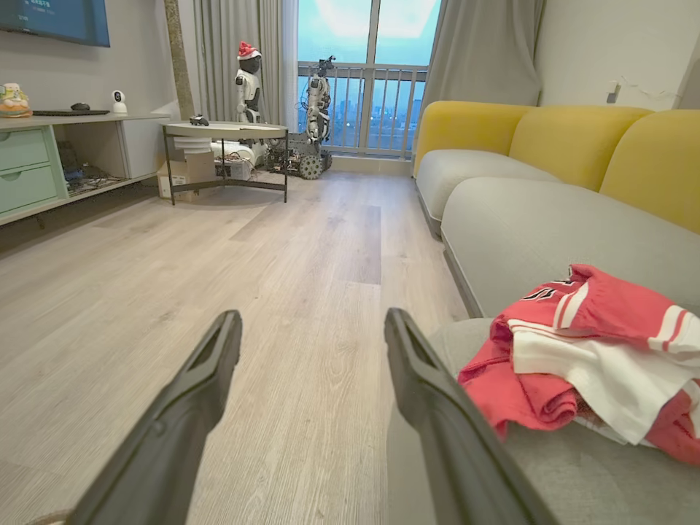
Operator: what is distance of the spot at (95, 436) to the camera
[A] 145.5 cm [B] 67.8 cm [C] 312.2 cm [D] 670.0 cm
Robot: [B] 67.8 cm
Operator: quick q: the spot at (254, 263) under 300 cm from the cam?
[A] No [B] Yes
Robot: [B] Yes
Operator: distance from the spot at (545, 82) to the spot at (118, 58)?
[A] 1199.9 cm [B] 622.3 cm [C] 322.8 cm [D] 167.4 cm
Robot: [C] 322.8 cm
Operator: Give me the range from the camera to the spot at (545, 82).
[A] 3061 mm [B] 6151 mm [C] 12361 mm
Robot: [A] 3061 mm
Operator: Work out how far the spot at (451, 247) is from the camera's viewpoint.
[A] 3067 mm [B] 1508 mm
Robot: [B] 1508 mm
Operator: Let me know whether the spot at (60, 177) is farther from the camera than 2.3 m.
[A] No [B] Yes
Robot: [A] No
